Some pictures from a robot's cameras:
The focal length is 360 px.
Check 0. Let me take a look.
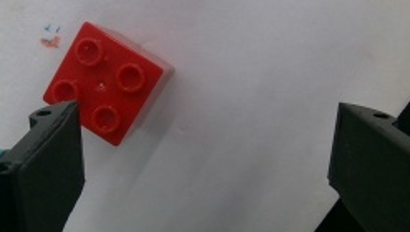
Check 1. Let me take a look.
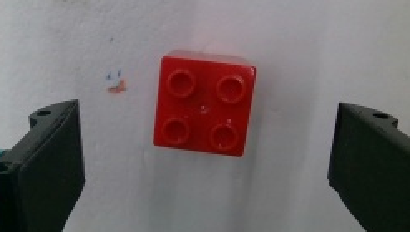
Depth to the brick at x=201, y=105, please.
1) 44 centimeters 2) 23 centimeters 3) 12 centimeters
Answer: 3
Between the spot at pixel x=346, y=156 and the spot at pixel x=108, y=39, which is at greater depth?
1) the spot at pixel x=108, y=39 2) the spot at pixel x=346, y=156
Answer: 1
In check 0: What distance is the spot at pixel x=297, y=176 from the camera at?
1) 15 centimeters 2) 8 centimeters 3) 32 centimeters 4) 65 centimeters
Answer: 1
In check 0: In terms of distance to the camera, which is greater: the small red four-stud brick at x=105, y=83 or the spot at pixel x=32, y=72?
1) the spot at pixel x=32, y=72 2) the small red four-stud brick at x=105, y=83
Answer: 1
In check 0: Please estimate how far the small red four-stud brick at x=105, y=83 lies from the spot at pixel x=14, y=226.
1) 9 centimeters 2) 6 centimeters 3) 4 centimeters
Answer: 2
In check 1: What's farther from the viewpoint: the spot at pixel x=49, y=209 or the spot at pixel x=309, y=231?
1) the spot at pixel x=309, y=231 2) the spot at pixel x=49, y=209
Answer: 1
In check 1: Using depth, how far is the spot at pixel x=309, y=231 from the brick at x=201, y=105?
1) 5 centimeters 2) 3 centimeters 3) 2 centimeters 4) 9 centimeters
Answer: 4
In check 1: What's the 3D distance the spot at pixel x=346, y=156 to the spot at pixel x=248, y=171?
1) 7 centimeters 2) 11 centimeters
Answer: 1
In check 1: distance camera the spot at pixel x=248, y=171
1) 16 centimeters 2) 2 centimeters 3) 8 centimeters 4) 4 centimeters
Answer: 1
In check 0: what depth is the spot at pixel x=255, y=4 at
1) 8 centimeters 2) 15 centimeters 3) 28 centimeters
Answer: 2
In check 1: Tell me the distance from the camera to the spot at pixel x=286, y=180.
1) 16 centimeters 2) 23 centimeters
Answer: 1
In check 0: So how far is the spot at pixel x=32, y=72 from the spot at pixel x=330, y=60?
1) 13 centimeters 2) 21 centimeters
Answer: 1
